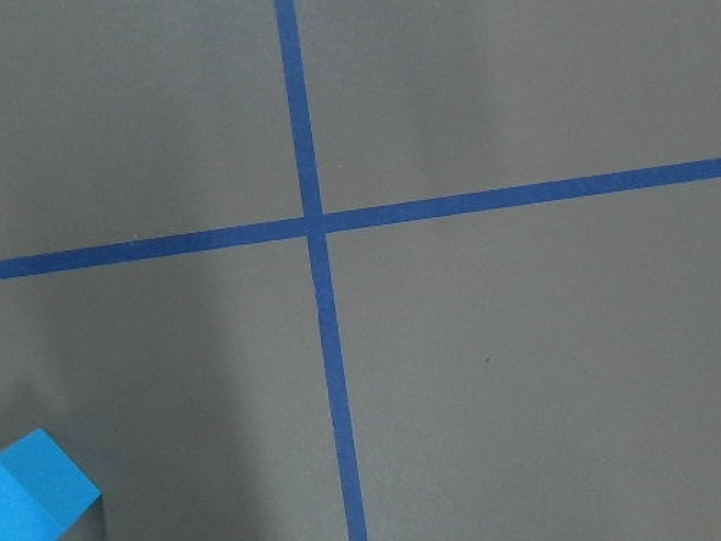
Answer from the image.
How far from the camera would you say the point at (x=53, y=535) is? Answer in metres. Somewhere near 0.295 m.
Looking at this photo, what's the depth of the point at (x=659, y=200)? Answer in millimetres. I'd estimate 356 mm.
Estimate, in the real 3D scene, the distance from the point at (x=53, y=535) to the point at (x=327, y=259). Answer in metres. roughly 0.184 m
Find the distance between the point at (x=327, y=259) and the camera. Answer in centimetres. That's 35.1 cm.
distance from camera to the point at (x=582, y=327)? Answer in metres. 0.357 m from the camera.
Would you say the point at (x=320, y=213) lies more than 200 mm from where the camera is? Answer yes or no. Yes.
